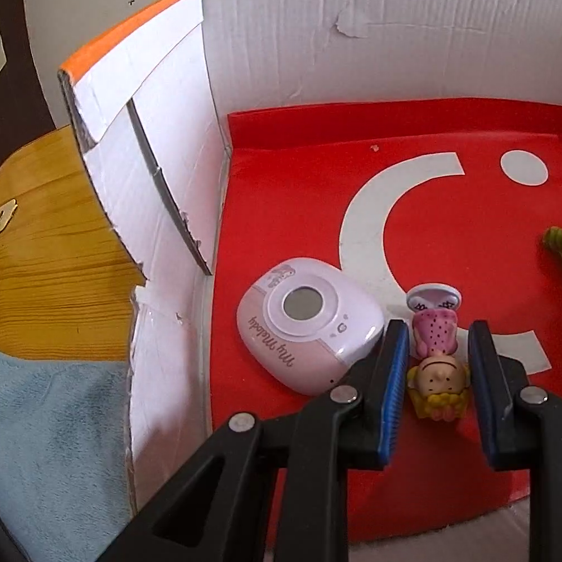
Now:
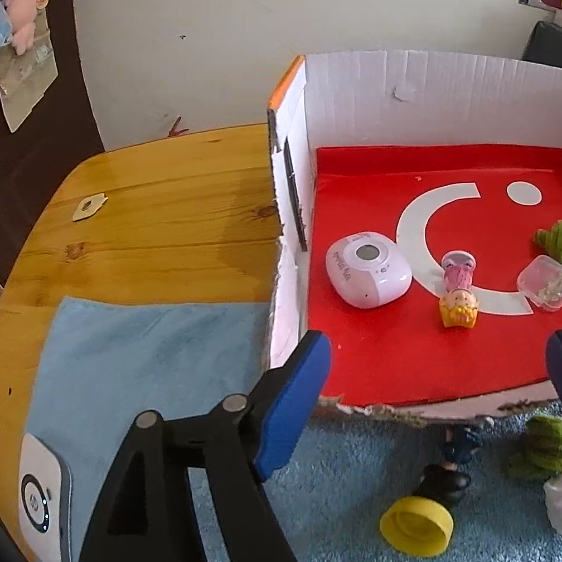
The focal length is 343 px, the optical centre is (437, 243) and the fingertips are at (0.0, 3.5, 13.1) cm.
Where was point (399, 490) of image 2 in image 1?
out of view
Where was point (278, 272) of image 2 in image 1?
[133, 359]
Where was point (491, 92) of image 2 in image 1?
[481, 25]
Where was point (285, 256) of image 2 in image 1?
[143, 320]
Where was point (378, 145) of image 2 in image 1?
[316, 104]
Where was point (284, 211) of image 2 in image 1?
[144, 239]
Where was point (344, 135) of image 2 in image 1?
[264, 92]
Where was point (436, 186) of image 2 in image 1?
[400, 159]
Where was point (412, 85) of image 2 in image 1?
[364, 13]
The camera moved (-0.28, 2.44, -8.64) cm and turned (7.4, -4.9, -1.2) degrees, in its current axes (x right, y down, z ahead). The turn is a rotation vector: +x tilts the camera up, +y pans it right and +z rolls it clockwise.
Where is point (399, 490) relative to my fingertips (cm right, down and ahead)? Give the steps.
Same point in image 1: out of view, so can't triangulate
Depth ~ 12.9 cm
Right of the camera ~ -1.8 cm
Down from the camera ~ 11.5 cm
From the fingertips = (right, down, depth) - fingertips = (-1.8, 11.5, 12.9) - (0.0, 3.5, 13.1) = (-1.8, 8.0, -0.2) cm
Would the fingertips close on that exact spot? no
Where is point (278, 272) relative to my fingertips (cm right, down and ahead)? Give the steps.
Same point in image 1: (133, 359)
Lens distortion: too large to triangulate
Depth ~ 14.9 cm
Right of the camera ~ -7.5 cm
Down from the camera ~ 1.4 cm
From the fingertips = (right, down, depth) - fingertips = (-7.5, 1.4, 14.9) - (0.0, 3.5, 13.1) = (-7.5, -2.1, 1.8) cm
Would the fingertips close on that exact spot? no
